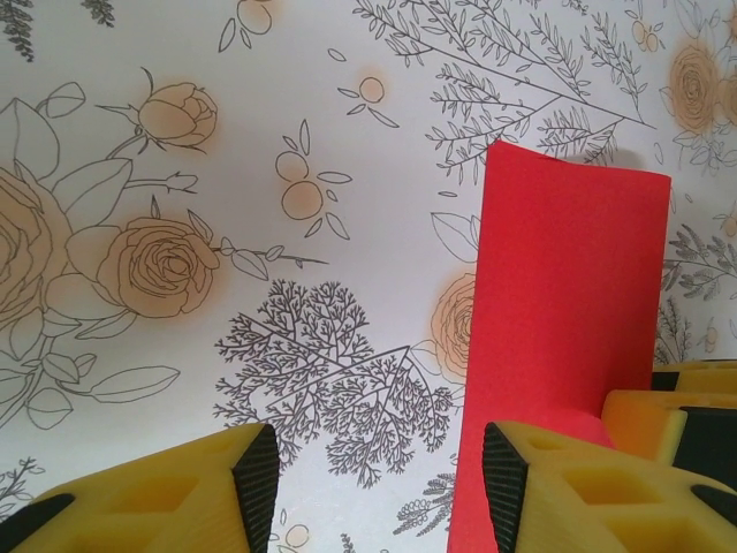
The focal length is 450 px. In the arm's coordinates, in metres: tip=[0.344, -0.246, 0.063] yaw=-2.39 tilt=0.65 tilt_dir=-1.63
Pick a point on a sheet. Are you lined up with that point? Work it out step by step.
Sheet: at (564, 300)
Going straight down, the gripper lands at: (304, 388)
Gap right in the image ≈ 0.109 m
Gap up in the image ≈ 0.021 m
Image right, in the arm's axes = (cos(yaw), sin(yaw)) = (cos(-2.39), sin(-2.39)) = (-0.731, -0.683)
Image up, in the arm's axes = (-sin(yaw), cos(yaw)) = (0.683, -0.731)
Move = gap right × image right + gap up × image up = 0.109 × (-0.731, -0.683) + 0.021 × (0.683, -0.731) = (-0.065, -0.090) m
New position = tip + move = (0.344, -0.246) + (-0.065, -0.090) = (0.279, -0.336) m
Distance to move = √((-0.065)² + (-0.090)²) = 0.111 m
Lined up (within 0.02 m)? 0.111 ≥ 0.02, so no
